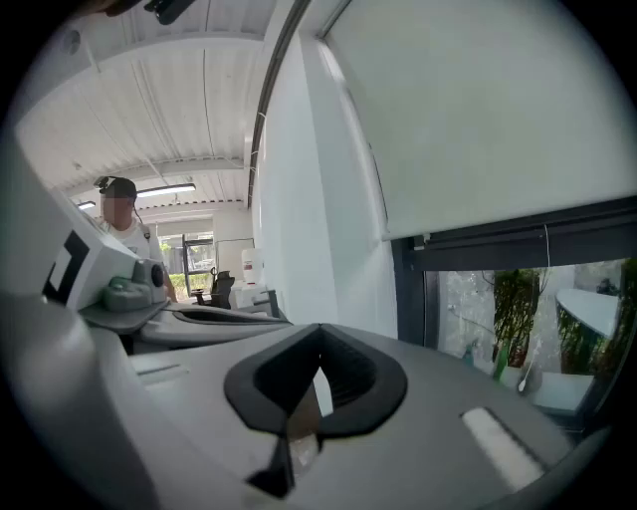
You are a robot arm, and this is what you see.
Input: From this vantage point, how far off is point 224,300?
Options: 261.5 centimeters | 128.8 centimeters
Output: 261.5 centimeters
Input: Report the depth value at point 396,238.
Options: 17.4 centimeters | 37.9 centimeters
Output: 37.9 centimeters
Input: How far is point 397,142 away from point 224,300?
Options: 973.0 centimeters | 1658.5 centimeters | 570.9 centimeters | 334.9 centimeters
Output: 334.9 centimeters
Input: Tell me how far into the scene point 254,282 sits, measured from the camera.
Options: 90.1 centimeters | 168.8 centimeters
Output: 168.8 centimeters
